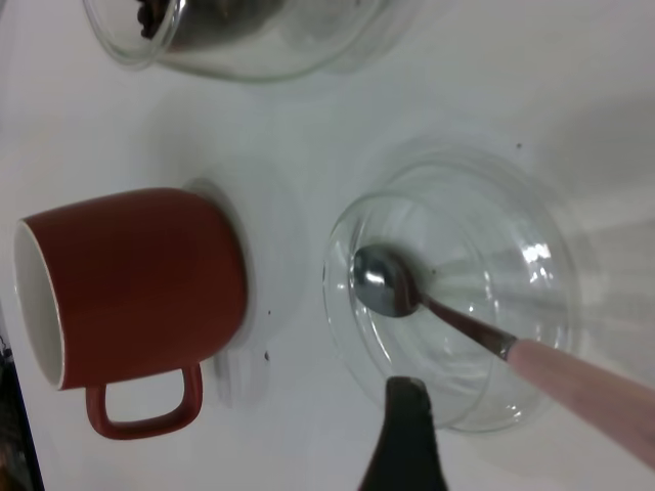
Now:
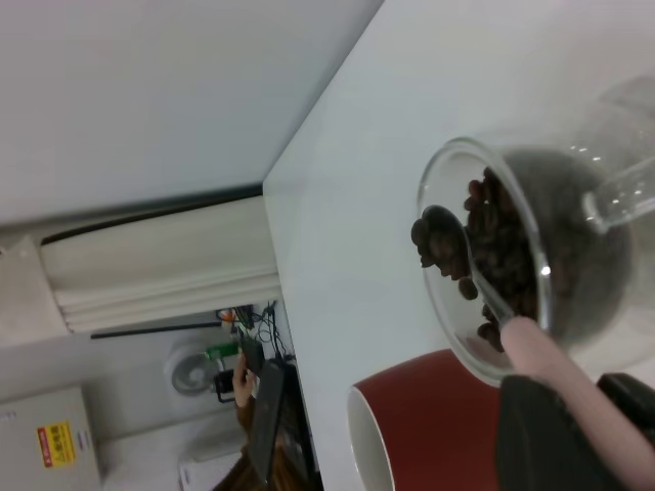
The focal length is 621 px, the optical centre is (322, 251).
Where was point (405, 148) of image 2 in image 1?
out of view
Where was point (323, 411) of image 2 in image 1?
[38, 383]
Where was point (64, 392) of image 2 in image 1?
out of view
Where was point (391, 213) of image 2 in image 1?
[94, 80]
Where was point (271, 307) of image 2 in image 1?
out of view
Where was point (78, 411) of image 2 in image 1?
out of view
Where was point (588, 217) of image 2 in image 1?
out of view
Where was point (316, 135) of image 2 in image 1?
[15, 24]
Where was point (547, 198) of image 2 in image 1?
out of view
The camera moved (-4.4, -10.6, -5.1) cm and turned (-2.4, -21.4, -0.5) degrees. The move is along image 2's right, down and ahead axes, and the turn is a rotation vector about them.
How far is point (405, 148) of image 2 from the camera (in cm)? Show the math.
In image 1: out of view, so can't triangulate
Estimated depth: about 45.3 cm
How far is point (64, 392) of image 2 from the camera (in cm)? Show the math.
In image 1: out of view, so can't triangulate
Estimated depth: about 284.6 cm
